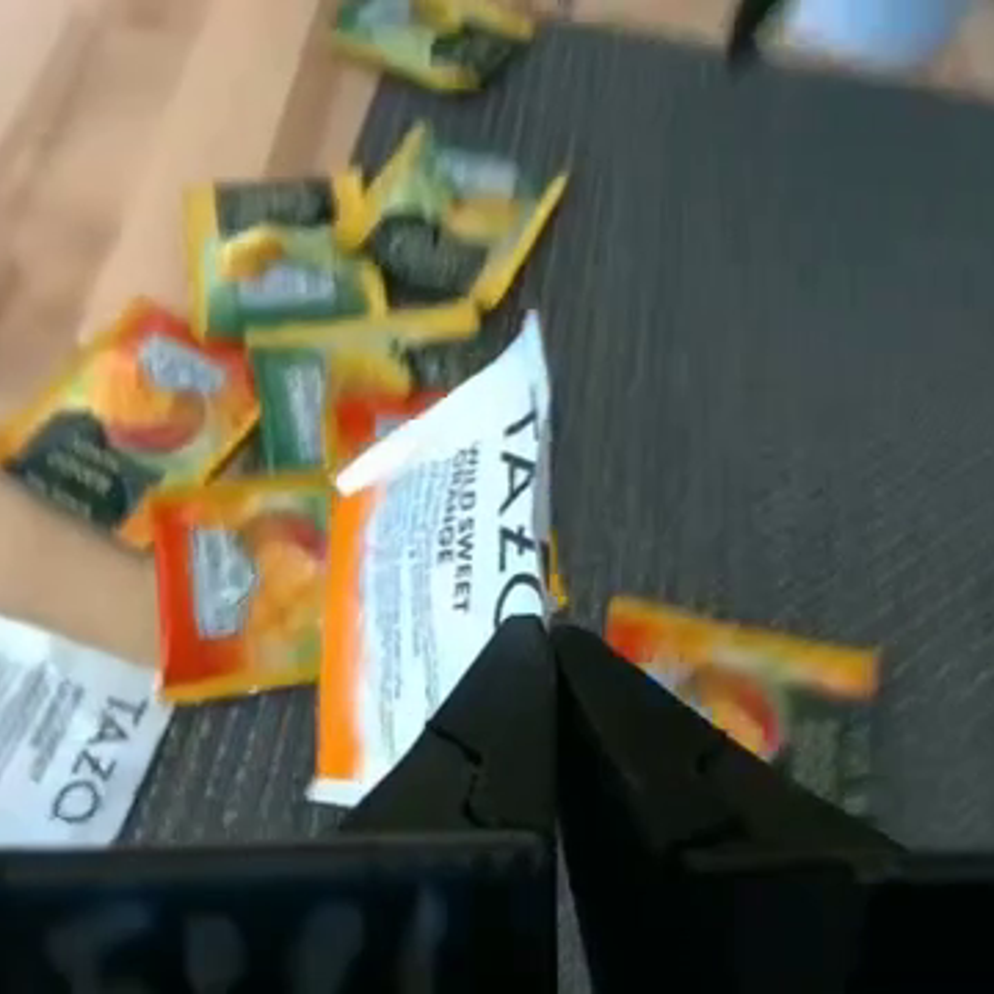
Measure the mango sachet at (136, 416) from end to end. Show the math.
Actual size ≈ 6.9 cm
Edge pixels: (55, 504), (204, 344)
Size in the image = sqrt((204 - 55)^2 + (504 - 344)^2) = 219 px
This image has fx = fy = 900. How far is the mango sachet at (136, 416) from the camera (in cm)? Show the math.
Depth = focal length * actual size / size in the image = 900 * 6.9 / 219 = 28.4 cm
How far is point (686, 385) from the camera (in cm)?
30.5
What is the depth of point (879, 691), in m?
0.26
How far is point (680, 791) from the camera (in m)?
0.07
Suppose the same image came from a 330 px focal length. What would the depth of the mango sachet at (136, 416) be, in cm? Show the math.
Depth = focal length * actual size / size in the image = 330 * 6.9 / 219 = 10.4 cm
